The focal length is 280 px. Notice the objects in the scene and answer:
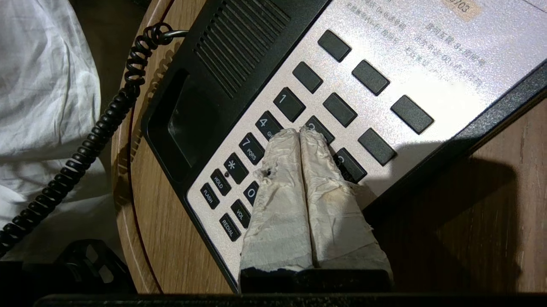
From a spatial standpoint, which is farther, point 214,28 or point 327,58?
point 214,28

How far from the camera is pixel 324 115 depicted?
0.407 ft

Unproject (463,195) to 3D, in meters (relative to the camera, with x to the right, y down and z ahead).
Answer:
(0.093, 0.021, 0.136)

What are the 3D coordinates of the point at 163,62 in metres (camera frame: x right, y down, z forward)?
(-0.098, -0.081, 0.243)

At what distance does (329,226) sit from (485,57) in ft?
0.252

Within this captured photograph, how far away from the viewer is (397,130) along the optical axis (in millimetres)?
107

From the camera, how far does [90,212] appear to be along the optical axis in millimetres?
445

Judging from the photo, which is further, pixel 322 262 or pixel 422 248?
pixel 422 248

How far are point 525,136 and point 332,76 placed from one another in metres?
0.093

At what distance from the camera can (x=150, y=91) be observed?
9.92 inches

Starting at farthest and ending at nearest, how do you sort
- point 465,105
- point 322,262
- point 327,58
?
point 327,58 → point 465,105 → point 322,262

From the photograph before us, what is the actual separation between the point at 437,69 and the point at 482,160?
6.3cm

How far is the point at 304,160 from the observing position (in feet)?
0.341

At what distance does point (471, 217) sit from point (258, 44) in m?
0.138

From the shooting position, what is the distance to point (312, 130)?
0.125 metres

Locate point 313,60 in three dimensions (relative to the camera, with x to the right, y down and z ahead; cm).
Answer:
(1.8, -4.3, 12.6)

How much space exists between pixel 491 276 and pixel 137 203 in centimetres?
26.5

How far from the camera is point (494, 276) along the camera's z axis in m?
0.129

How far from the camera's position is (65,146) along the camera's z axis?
0.378m

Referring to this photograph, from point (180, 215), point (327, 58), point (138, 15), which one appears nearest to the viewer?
point (327, 58)

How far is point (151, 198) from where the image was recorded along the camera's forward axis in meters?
0.245

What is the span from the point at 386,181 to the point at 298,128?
45mm

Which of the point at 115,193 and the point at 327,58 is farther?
the point at 115,193
